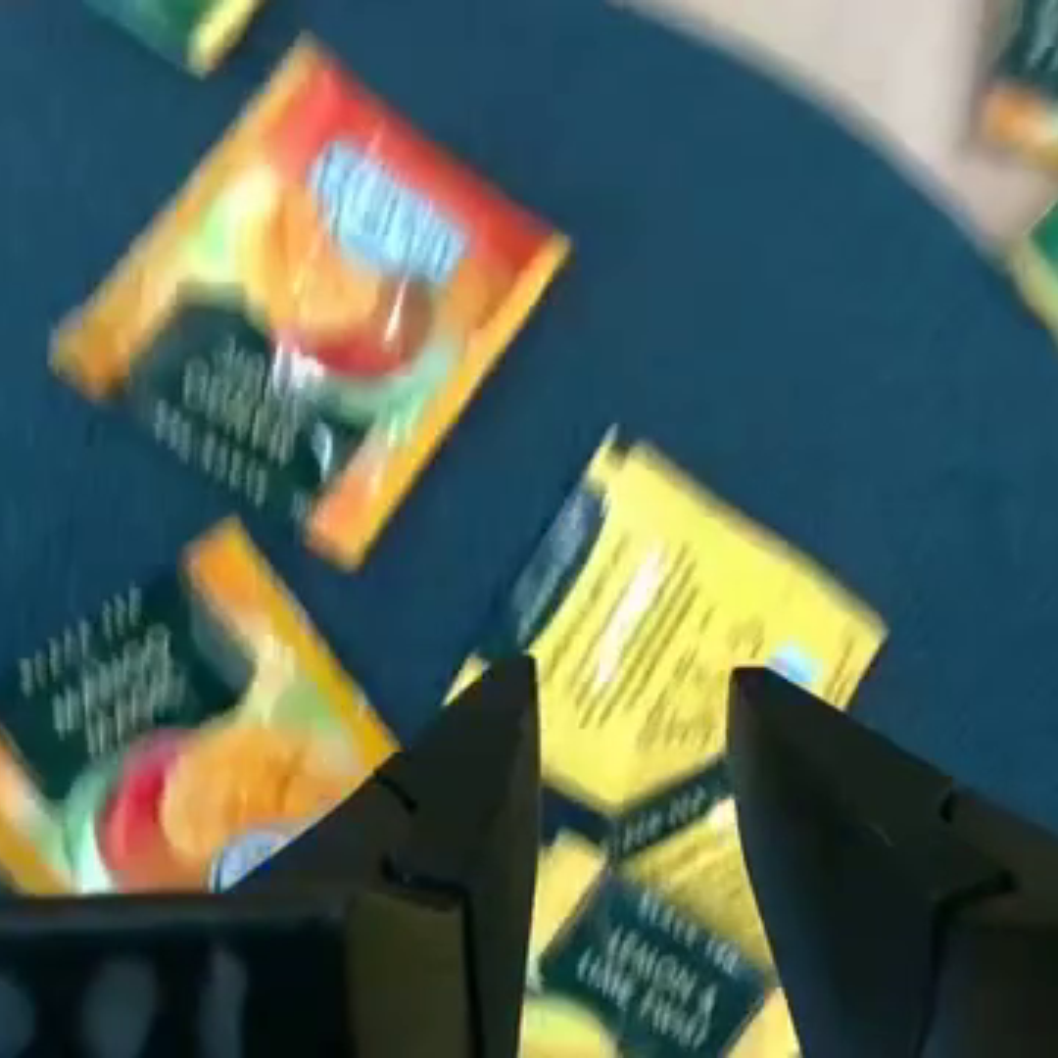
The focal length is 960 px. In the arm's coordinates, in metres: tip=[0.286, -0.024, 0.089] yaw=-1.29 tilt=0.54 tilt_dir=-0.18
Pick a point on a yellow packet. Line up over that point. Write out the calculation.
Yellow packet: pixel (689, 630)
Going straight down, the gripper lands at: (506, 687)
Error right in the image ≈ 0.038 m
Error up in the image ≈ 0.011 m
Image right, in the arm's axes = (cos(yaw), sin(yaw)) = (cos(-1.29), sin(-1.29)) = (0.277, -0.961)
Image up, in the arm's axes = (-sin(yaw), cos(yaw)) = (0.961, 0.277)
Move = error right × image right + error up × image up = 0.038 × (0.277, -0.961) + 0.011 × (0.961, 0.277) = (0.021, -0.033) m
Goal = tip + move = (0.286, -0.024) + (0.021, -0.033) = (0.307, -0.057) m
Distance to move = √(0.021² + (-0.033)²) = 0.039 m
Lined up before moving (within 0.02 m)? 0.039 ≥ 0.02, so no
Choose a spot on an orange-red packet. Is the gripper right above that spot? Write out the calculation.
Orange-red packet: pixel (312, 295)
Going straight down, the gripper lands at: (506, 687)
Error right in the image ≈ -0.039 m
Error up in the image ≈ 0.075 m
Image right, in the arm's axes = (cos(yaw), sin(yaw)) = (cos(-1.29), sin(-1.29)) = (0.277, -0.961)
Image up, in the arm's axes = (-sin(yaw), cos(yaw)) = (0.961, 0.277)
Move = error right × image right + error up × image up = -0.039 × (0.277, -0.961) + 0.075 × (0.961, 0.277) = (0.061, 0.058) m
Goal = tip + move = (0.286, -0.024) + (0.061, 0.058) = (0.347, 0.034) m
Distance to move = √(0.061² + 0.058²) = 0.084 m
Lined up (within 0.02 m)? 0.084 ≥ 0.02, so no
